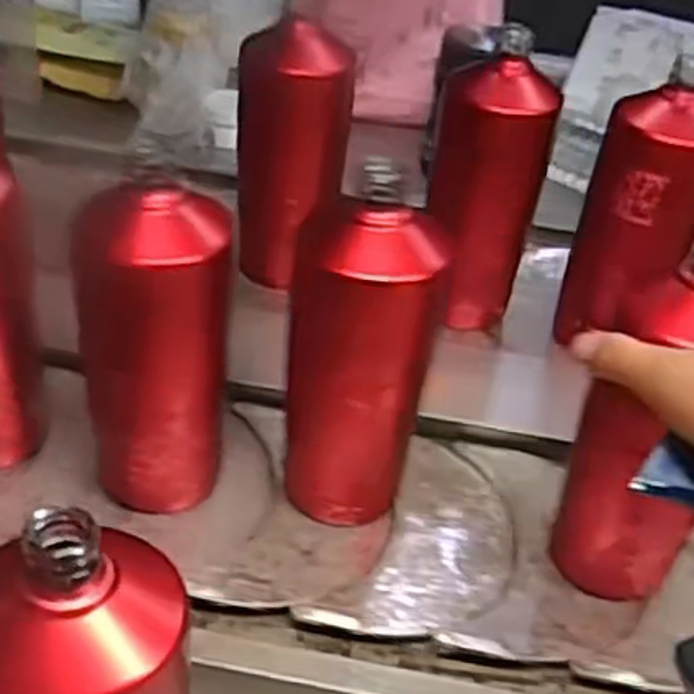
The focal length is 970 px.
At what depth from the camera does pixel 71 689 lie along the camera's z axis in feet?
1.028

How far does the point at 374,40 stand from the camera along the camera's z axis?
109.1cm

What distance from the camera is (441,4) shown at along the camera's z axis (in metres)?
1.082

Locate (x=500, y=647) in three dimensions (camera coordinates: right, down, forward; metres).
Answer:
(0.083, 0.163, 0.515)

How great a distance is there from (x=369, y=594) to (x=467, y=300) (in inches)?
11.18

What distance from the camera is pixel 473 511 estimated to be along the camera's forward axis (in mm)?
609

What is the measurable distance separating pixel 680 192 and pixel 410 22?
0.504 m

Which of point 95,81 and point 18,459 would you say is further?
point 95,81

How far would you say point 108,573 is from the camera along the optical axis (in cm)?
32.3

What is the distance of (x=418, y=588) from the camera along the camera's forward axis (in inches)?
21.60

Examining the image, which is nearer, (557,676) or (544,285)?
(557,676)

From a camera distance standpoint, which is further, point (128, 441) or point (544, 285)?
point (544, 285)

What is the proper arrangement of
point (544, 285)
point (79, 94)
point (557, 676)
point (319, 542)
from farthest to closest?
point (79, 94) > point (544, 285) > point (319, 542) > point (557, 676)

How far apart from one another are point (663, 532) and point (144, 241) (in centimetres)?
32.1

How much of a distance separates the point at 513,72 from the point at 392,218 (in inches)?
9.14

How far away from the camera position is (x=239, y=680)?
0.480m

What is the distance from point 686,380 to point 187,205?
25.3 centimetres

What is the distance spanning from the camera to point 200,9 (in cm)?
101.6

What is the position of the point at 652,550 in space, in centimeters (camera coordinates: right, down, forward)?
(17.2, 11.5, 54.2)

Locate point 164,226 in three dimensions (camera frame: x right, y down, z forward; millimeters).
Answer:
(-91, -58, 490)

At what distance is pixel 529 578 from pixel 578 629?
0.141ft

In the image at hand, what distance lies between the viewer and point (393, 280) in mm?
497

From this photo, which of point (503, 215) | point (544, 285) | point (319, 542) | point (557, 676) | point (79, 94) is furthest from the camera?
point (79, 94)
